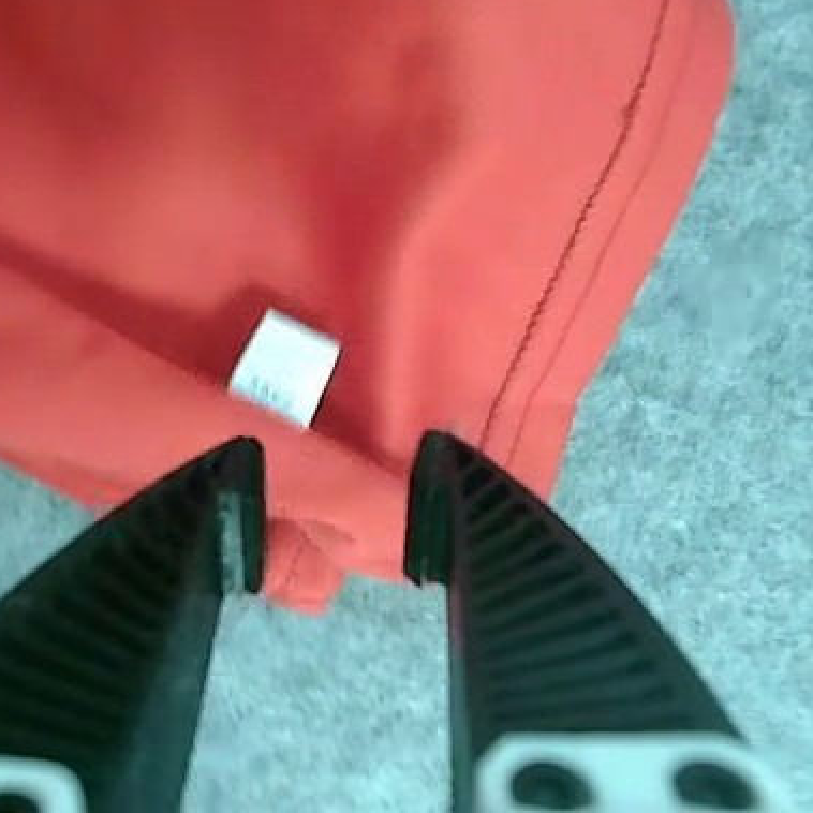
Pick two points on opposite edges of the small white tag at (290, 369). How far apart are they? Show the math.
Real size ~ 1.6 cm
Opposite edges: (245, 347), (325, 386)
Size in the image = sqrt((325 - 245)**2 + (386 - 347)**2) = 89 px
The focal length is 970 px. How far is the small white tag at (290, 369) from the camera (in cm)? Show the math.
Depth = focal length * real size / size in the image = 970 * 1.6 / 89 = 17.4 cm
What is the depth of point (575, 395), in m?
0.19
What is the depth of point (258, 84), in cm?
17.0
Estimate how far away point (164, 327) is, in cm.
18.0
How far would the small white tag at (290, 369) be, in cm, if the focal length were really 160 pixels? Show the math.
Depth = focal length * real size / size in the image = 160 * 1.6 / 89 = 2.9 cm
